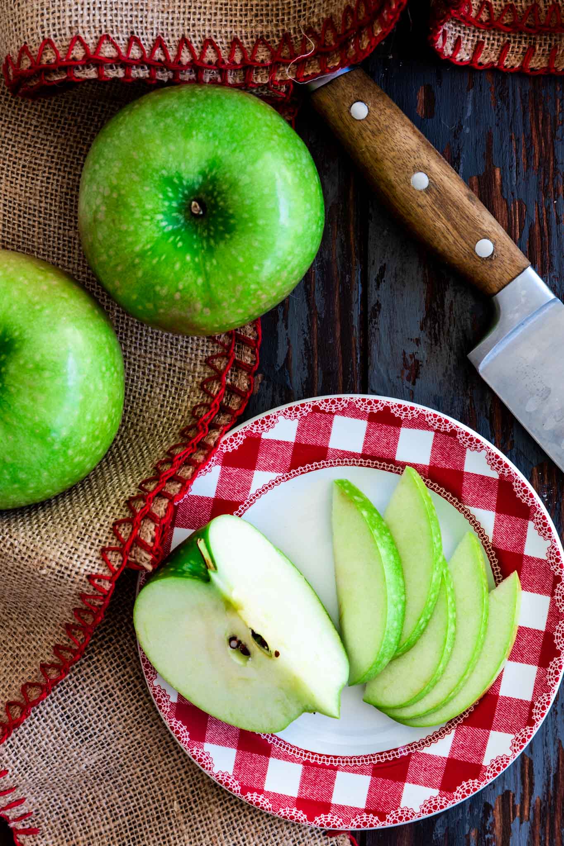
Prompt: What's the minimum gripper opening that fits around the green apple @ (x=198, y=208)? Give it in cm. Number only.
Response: 7.6

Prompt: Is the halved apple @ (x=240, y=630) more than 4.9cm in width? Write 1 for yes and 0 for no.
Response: 1

